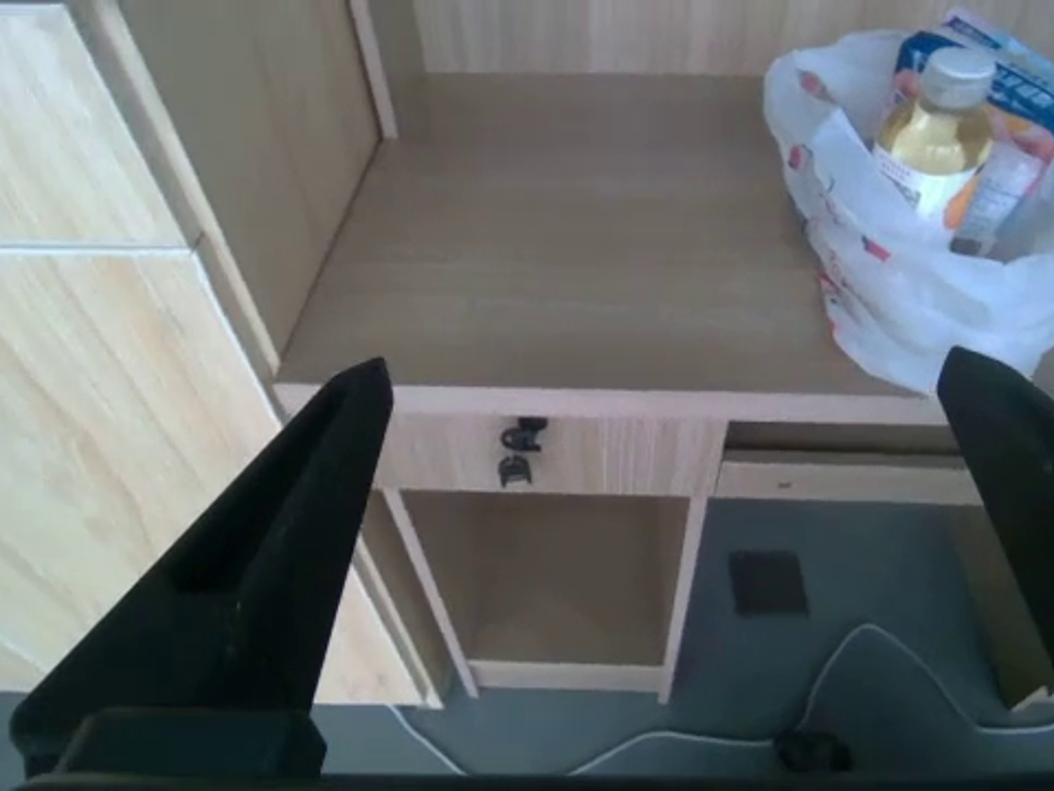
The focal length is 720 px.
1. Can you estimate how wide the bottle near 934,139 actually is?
0.06m
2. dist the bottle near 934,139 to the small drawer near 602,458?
0.31m
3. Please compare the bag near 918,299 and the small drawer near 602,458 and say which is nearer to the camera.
the bag
